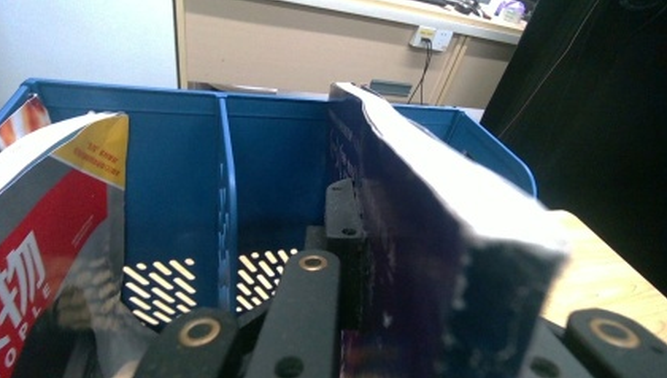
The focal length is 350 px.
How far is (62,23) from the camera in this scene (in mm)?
1103

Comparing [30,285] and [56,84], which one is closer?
[30,285]

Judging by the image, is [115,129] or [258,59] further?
[258,59]

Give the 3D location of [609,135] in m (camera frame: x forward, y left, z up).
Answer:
(1.357, -1.093, 0.212)

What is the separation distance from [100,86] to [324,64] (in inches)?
54.76

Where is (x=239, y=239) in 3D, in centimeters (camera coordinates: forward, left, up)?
(25.9, 7.1, -3.8)

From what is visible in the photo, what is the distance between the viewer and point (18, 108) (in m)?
0.137

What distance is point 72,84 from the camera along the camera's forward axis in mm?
159

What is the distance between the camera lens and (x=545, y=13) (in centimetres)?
128.1

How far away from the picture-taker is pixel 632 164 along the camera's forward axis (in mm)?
1272

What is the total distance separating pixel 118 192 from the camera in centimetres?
19.7

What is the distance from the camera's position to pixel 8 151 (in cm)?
12.8

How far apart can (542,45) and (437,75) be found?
441 millimetres

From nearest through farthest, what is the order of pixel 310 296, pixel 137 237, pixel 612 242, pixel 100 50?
1. pixel 310 296
2. pixel 137 237
3. pixel 100 50
4. pixel 612 242

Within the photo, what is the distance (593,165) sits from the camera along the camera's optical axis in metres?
1.414

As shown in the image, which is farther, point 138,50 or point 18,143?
point 138,50

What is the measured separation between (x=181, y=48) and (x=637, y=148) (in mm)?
1717

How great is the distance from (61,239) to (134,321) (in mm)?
148

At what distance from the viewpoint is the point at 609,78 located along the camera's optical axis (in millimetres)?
1364

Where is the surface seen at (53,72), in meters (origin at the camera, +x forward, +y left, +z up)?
(1.189, 0.978, 0.408)

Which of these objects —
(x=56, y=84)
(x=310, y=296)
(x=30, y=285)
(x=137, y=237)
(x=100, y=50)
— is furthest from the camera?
(x=100, y=50)

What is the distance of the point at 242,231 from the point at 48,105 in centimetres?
13.5

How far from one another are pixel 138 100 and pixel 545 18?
1552mm
